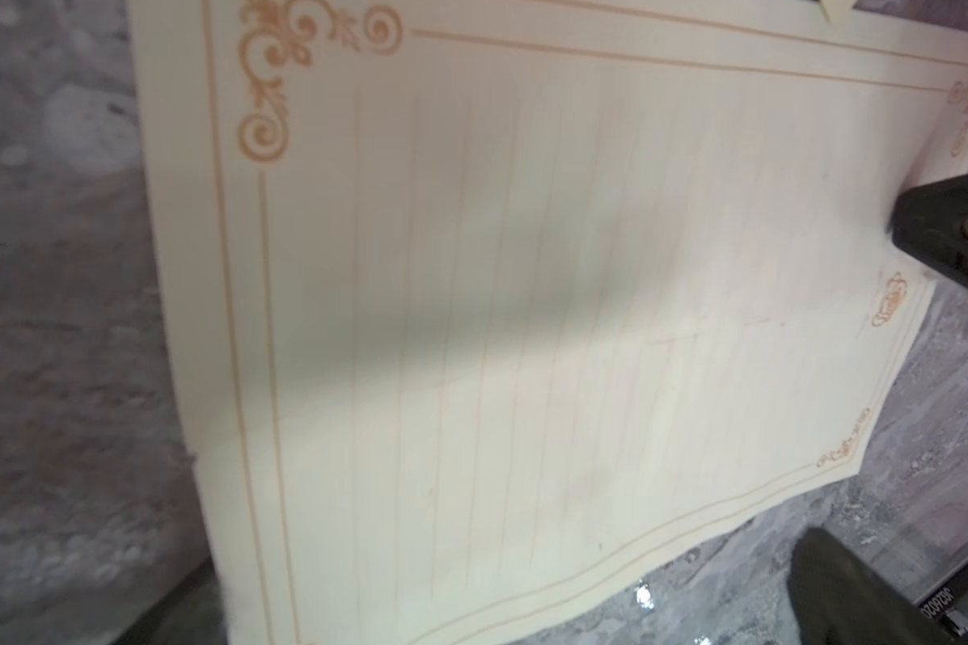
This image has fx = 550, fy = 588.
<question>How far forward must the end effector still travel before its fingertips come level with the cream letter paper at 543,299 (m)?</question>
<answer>Something like 0.028 m.</answer>
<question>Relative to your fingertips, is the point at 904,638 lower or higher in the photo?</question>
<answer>The point at 904,638 is lower in the photo.</answer>
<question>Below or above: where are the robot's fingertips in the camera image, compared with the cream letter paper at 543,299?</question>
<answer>The robot's fingertips appear below the cream letter paper at 543,299 in the camera image.</answer>
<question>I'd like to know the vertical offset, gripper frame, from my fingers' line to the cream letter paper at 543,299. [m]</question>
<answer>I'd say 0.032 m up.</answer>
